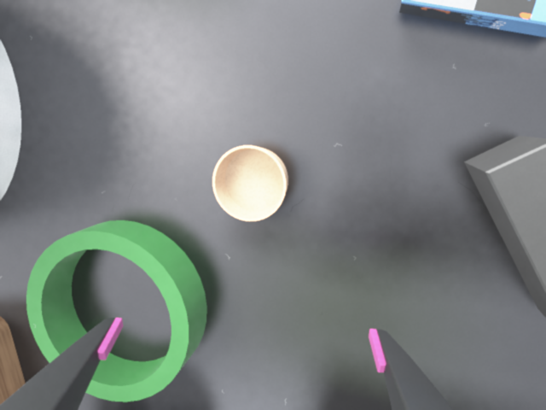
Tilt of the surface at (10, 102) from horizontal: 90 degrees
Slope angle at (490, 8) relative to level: 1 degree
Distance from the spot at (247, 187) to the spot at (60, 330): 5 inches
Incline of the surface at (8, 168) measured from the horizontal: 90 degrees
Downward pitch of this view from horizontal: 73 degrees
